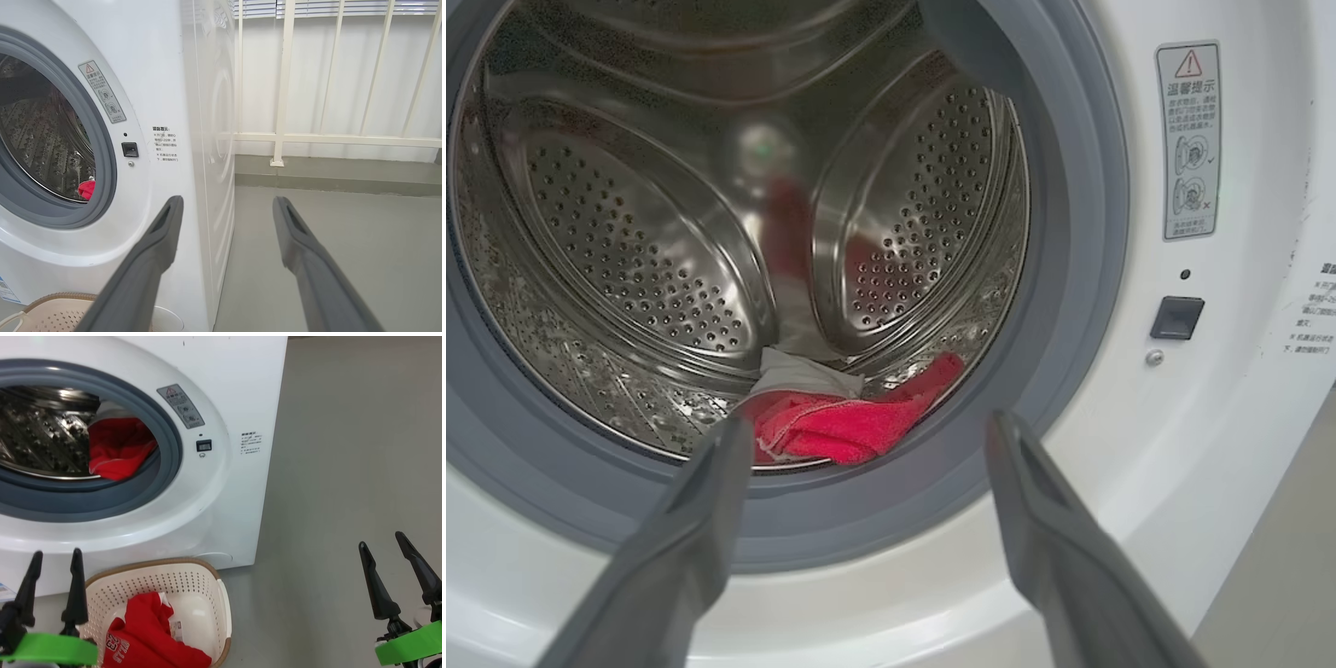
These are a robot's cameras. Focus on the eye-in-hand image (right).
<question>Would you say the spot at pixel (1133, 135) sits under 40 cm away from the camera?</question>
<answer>yes</answer>
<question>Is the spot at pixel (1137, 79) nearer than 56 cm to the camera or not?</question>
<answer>yes</answer>
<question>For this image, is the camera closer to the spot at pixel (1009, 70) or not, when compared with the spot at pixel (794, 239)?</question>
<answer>yes</answer>
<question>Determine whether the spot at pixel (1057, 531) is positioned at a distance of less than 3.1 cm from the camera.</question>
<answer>no</answer>
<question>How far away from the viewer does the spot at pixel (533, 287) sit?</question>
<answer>56.4 cm</answer>
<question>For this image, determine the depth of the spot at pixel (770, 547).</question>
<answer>32.3 cm</answer>
